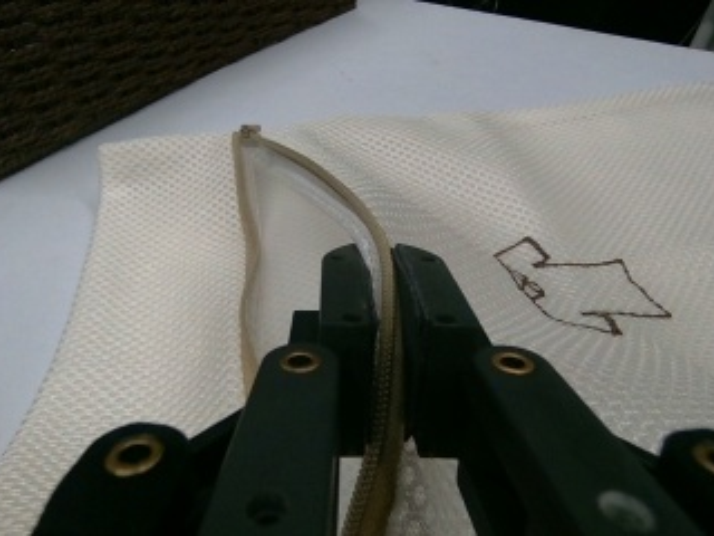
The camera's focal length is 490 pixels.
which nearer the point at (266, 412) vs the point at (661, 197): the point at (266, 412)
